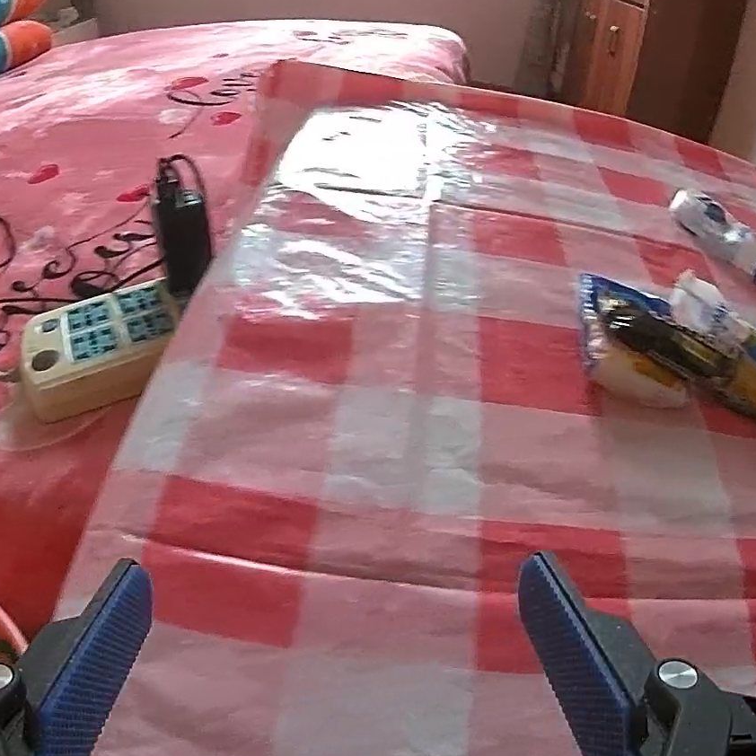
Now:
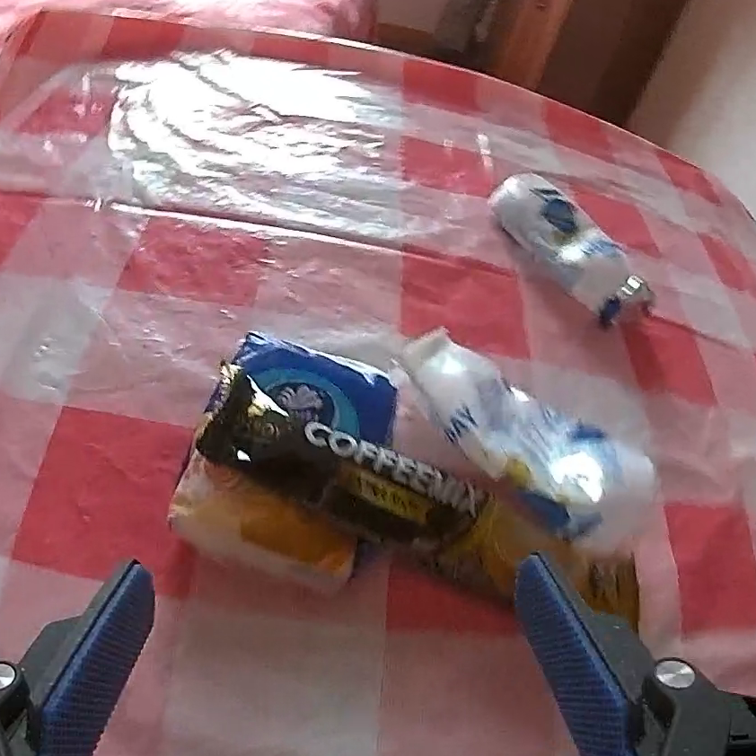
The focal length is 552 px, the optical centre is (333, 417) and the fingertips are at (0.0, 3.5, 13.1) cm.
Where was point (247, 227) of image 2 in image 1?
[538, 221]
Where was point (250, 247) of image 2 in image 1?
[547, 232]
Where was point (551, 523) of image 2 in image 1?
out of view
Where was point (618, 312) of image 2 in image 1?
out of view
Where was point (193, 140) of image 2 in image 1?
[466, 164]
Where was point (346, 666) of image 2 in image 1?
[696, 451]
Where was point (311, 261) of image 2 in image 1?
[586, 242]
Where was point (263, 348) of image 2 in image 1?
[599, 280]
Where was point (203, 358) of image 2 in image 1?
[555, 292]
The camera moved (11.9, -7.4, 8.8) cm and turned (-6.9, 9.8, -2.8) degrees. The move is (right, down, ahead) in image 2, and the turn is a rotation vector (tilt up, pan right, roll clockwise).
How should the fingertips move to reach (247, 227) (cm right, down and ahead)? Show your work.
Same point in image 1: (538, 221)
Lens distortion: too large to triangulate
Estimated depth ≈ 23.0 cm
Right of the camera ≈ -3.8 cm
Down from the camera ≈ -8.3 cm
From the fingertips = (right, down, depth) − fingertips = (-3.8, -8.3, 23.0) − (0.0, 3.5, 13.1) = (-3.8, -11.8, 9.9) cm
Would the fingertips close on that exact spot? no
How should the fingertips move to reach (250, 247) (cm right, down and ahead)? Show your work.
Same point in image 1: (547, 232)
Lens distortion: too large to triangulate
Estimated depth ≈ 22.4 cm
Right of the camera ≈ -3.5 cm
Down from the camera ≈ -7.2 cm
From the fingertips = (right, down, depth) − fingertips = (-3.5, -7.2, 22.4) − (0.0, 3.5, 13.1) = (-3.5, -10.7, 9.3) cm
Would the fingertips close on that exact spot? no
